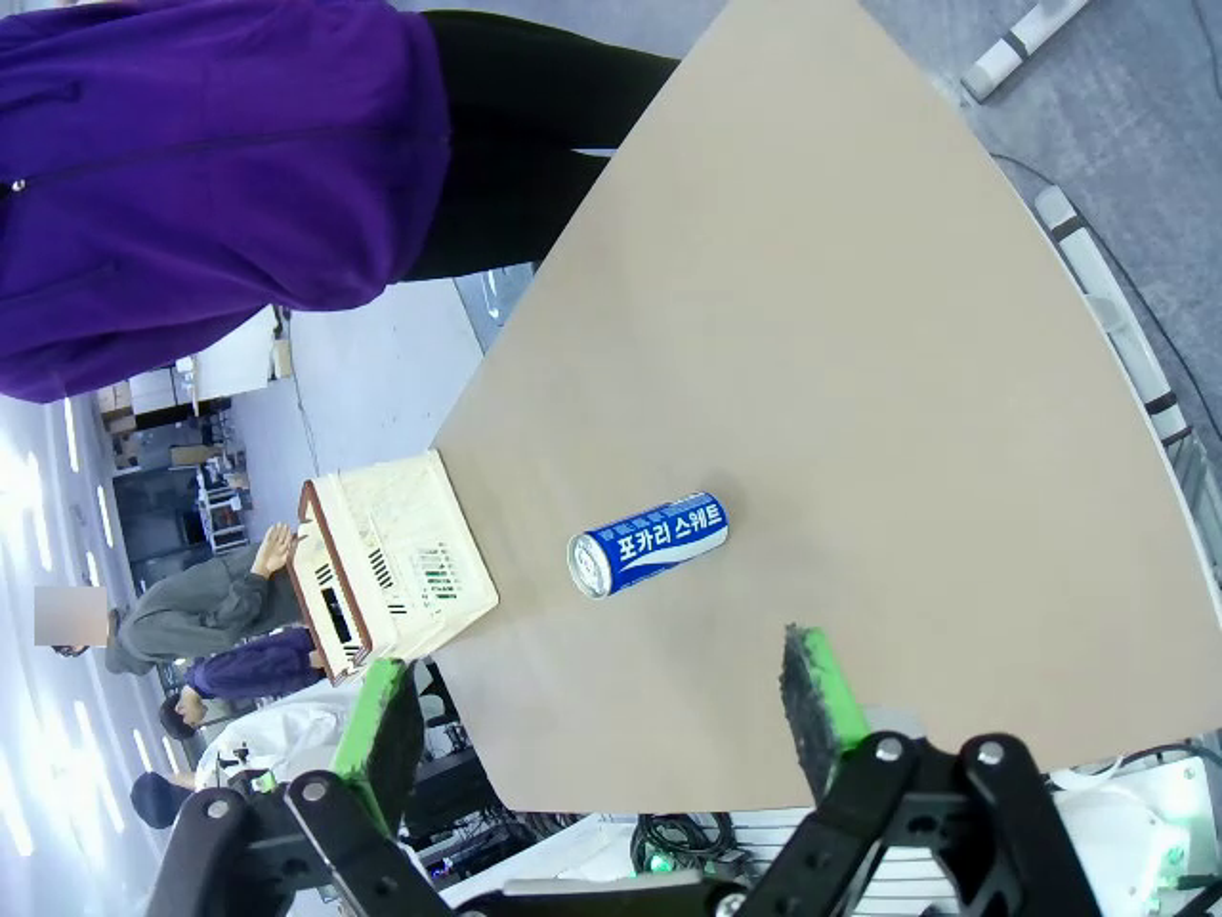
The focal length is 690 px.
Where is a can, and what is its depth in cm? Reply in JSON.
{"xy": [650, 545], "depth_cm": 52.1}
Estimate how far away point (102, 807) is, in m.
3.209
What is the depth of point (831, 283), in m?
0.448
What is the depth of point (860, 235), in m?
0.420
